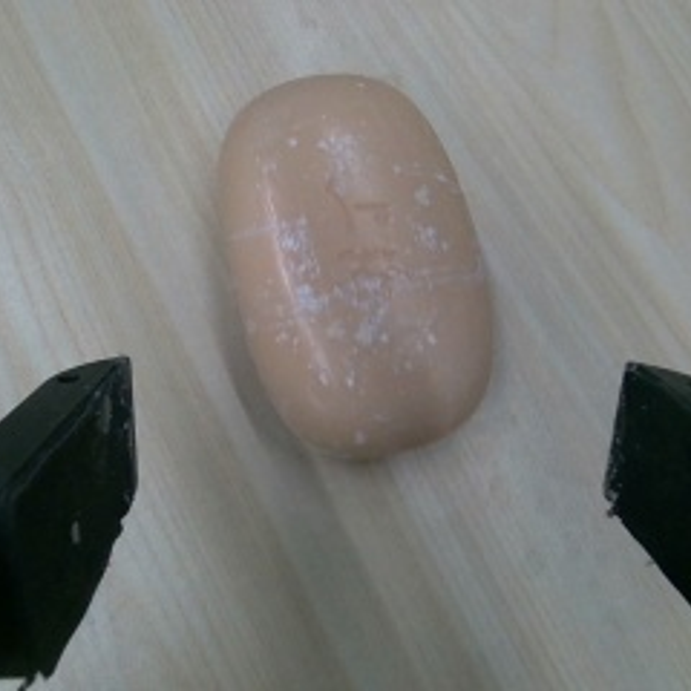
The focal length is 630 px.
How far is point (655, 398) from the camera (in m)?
0.08
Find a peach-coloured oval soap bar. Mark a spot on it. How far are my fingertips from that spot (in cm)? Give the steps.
Where the fingertips would meet: pixel (359, 381), depth ≈ 11.2 cm
Peach-coloured oval soap bar: pixel (346, 223), depth ≈ 13.8 cm
Forward = object depth - fingertip depth = 13.8 - 11.2 = 2.6 cm
Right of the fingertips ≈ -0.1 cm
Down from the fingertips ≈ -3.3 cm
Distance = √(forward² + right² + down²) = √(2.6² + (-0.1)² + (-3.3)²) = 4.2 cm
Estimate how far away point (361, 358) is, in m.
0.14
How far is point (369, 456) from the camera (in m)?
0.14
